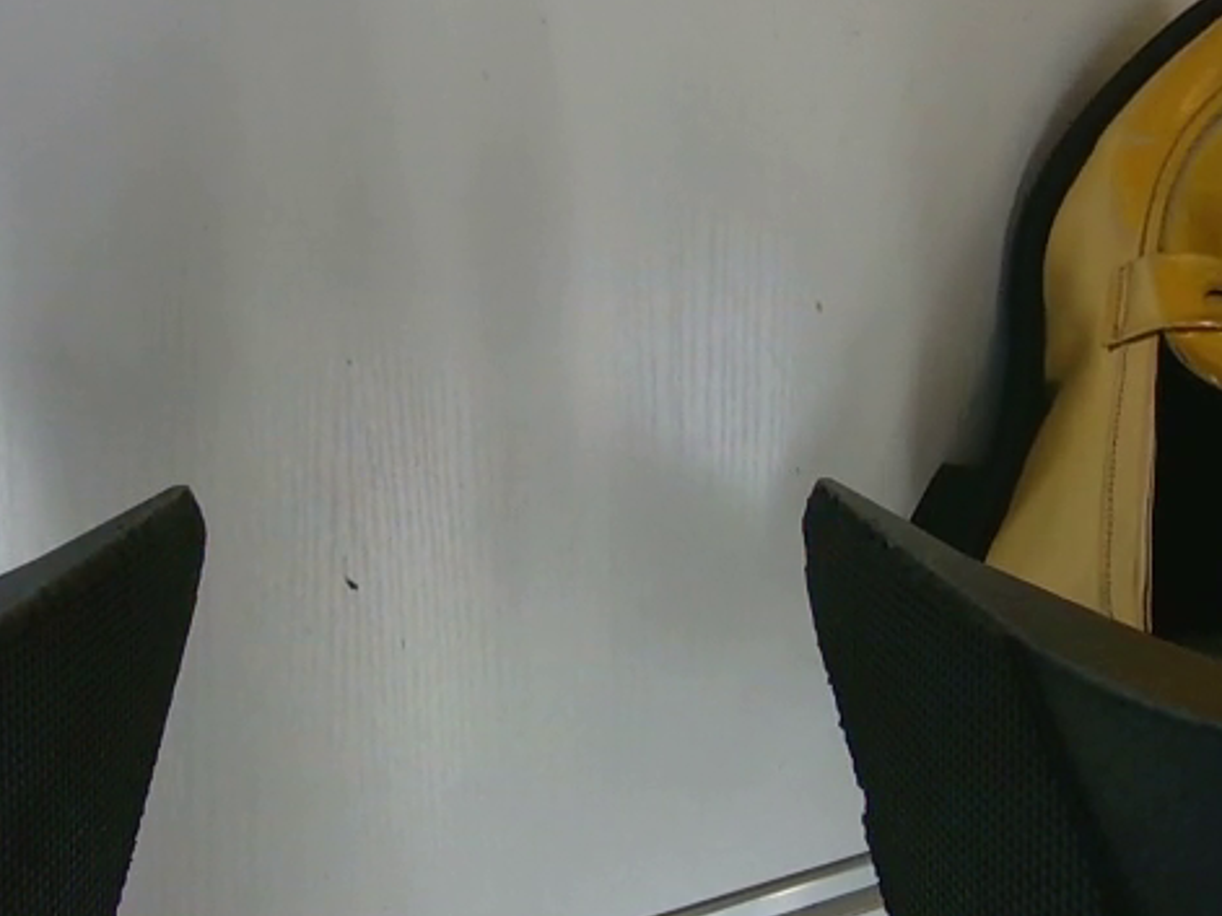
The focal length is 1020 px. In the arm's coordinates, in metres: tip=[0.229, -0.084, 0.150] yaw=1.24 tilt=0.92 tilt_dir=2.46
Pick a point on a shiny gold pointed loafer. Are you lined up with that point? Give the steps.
Shiny gold pointed loafer: at (1109, 491)
Going straight down, the gripper lands at: (289, 430)
Error right in the picture ≈ 0.240 m
Error up in the picture ≈ -0.024 m
Picture right, in the arm's axes = (cos(yaw), sin(yaw)) = (cos(1.24), sin(1.24)) = (0.325, 0.946)
Picture up, in the arm's axes = (-sin(yaw), cos(yaw)) = (-0.946, 0.325)
Move = error right * picture right + error up * picture up = 0.240 * (0.325, 0.946) + (-0.024) * (-0.946, 0.325) = (0.101, 0.219) m
New position = tip + move = (0.229, -0.084) + (0.101, 0.219) = (0.330, 0.135) m
Distance to move = sqrt(0.101^2 + 0.219^2) = 0.241 m
Lined up (within 0.02 m)? 0.241 >= 0.02, so no
